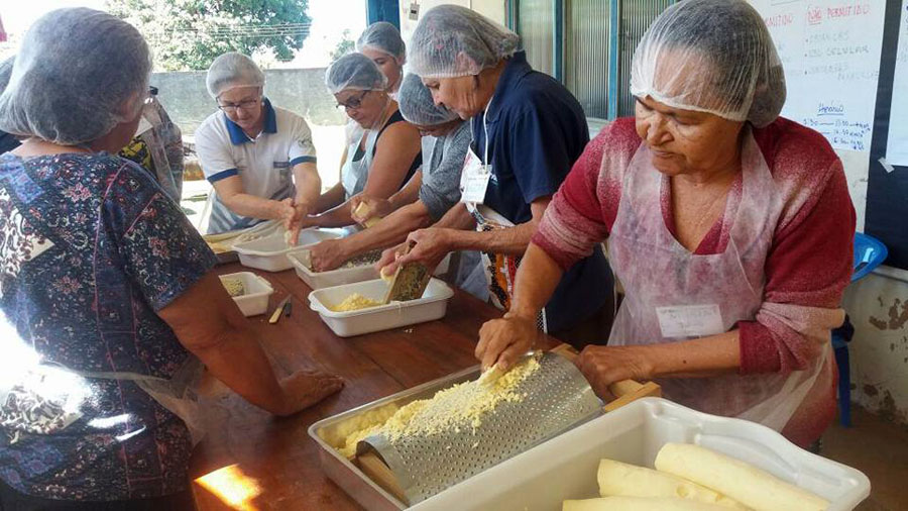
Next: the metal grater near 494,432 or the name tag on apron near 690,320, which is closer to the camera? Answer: the metal grater
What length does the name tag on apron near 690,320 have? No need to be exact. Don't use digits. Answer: ten centimetres
